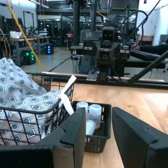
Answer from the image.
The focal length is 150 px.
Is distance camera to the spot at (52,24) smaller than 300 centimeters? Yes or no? No.
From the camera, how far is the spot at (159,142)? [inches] About 2.3 inches.
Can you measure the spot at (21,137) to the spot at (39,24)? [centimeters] The distance is about 525.0 centimeters.
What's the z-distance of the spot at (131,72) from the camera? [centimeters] Around 110.3 centimeters.
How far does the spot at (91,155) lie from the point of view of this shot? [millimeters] Somewhere near 323 millimeters.
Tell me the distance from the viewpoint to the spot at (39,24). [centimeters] Looks like 494.9 centimeters.
